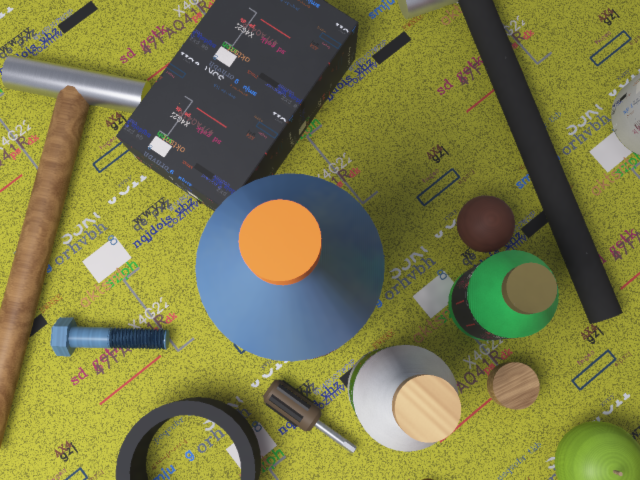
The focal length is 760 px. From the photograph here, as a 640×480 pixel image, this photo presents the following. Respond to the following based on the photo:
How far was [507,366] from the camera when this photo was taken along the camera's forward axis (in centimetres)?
55.5

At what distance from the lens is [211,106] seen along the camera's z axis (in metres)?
0.535

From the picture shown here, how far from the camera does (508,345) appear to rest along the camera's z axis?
1.896 ft

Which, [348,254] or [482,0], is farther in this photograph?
[482,0]

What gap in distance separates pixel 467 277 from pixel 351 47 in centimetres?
19.4

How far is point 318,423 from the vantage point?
0.557 meters

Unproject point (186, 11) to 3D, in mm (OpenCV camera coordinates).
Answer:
(-109, -186, 621)

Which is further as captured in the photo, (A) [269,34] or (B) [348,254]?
(A) [269,34]

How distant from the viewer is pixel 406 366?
40.8 cm

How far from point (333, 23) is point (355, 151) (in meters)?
0.104

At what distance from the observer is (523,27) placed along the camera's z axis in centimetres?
61.6

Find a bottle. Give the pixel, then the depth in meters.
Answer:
[287, 257], 0.276 meters

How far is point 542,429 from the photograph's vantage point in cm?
56.8

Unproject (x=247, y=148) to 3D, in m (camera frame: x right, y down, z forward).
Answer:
(-0.050, -0.064, 0.530)

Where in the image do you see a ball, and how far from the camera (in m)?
(485, 223), 0.549 m

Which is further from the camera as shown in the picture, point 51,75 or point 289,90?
point 51,75

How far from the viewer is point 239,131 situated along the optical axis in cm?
53.2

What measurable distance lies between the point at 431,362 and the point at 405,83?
26.9 cm

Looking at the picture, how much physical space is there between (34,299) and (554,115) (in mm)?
425
